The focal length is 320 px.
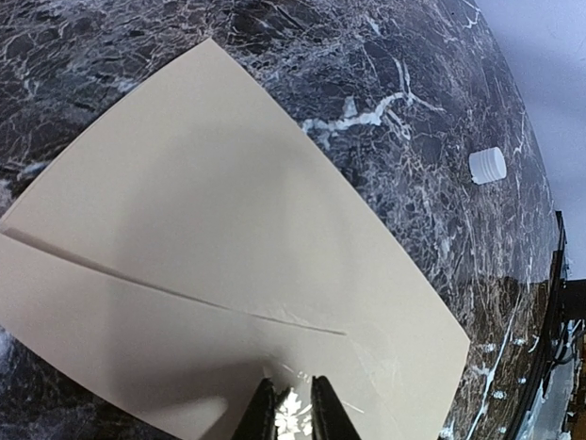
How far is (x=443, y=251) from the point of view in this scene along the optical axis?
0.169 meters

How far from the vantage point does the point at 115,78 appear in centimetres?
8.1

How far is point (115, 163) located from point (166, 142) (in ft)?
0.054

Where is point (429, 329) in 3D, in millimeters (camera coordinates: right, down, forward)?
(71, 57, 152)

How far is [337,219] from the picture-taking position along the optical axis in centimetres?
12.2

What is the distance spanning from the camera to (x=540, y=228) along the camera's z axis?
0.342 metres

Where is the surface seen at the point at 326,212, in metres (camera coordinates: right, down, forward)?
(0.012, -0.003, 0.118)

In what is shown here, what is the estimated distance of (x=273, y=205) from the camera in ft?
0.346

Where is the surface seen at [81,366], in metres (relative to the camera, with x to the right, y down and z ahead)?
(-0.055, 0.038, 0.065)

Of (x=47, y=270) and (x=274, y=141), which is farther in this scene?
(x=274, y=141)

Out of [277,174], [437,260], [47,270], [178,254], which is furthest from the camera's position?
[437,260]

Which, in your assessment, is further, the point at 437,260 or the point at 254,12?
the point at 437,260

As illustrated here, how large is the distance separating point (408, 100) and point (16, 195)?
0.187 meters

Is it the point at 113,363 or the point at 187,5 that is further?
the point at 187,5

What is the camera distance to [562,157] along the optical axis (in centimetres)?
43.6

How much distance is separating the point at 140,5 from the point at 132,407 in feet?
0.420

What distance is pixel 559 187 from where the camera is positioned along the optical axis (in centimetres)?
45.8

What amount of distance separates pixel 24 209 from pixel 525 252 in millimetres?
382

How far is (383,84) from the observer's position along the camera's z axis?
0.522ft

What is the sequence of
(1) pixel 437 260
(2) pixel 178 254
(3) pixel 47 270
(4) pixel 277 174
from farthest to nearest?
(1) pixel 437 260
(4) pixel 277 174
(2) pixel 178 254
(3) pixel 47 270

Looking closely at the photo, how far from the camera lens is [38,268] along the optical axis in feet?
0.206

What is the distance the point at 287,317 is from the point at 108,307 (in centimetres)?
5.5

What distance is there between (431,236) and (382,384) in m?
0.081
